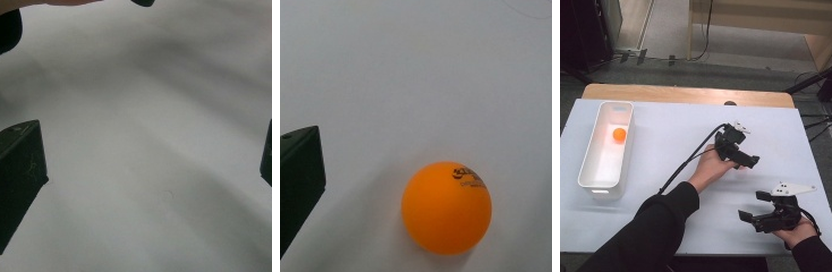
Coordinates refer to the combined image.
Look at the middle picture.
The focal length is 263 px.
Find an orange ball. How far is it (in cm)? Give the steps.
Pixel: (447, 207)
Opposite edges: (446, 161), (446, 254)
Apparent size = 254 - 161 = 93 px
Actual size ≈ 3.9 cm
Distance from the camera = focal length × actual size / apparent size = 263 × 3.9 / 93 = 11.0 cm
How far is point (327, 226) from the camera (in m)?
0.12
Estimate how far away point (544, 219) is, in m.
0.14
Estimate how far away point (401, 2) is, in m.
0.21
